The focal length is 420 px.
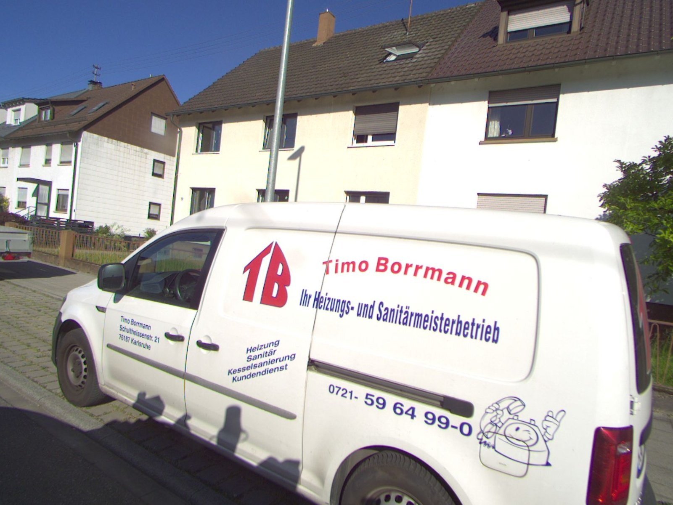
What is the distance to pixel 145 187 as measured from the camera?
2692cm

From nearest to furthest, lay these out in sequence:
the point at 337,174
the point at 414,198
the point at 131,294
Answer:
the point at 131,294
the point at 414,198
the point at 337,174

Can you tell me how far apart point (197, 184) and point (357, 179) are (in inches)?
313

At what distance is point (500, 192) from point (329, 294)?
10.1m

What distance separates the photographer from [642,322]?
4.92 feet

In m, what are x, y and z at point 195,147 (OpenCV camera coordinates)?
(-6.08, -4.37, 18.19)

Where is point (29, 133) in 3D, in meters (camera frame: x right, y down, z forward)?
(-19.73, -7.36, 27.34)

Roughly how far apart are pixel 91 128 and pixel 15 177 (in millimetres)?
9287

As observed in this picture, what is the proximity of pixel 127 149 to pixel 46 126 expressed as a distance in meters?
6.20

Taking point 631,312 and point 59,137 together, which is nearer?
point 631,312

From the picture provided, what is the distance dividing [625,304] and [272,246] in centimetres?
173

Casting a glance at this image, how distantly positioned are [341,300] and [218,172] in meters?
16.1

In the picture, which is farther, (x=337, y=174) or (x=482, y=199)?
(x=337, y=174)

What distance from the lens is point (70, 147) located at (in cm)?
2460

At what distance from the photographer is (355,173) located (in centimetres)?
1348

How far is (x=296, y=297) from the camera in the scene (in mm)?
2250

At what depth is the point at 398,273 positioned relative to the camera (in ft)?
6.60

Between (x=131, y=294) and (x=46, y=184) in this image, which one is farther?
(x=46, y=184)

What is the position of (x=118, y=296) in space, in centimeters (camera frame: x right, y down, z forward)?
(-165, 32, 317)

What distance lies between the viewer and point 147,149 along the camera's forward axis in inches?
1053

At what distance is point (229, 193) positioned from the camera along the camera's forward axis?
16.7m

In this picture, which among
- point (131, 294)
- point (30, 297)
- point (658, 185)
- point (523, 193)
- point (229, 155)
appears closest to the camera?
point (131, 294)

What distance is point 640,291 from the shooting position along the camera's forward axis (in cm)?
162
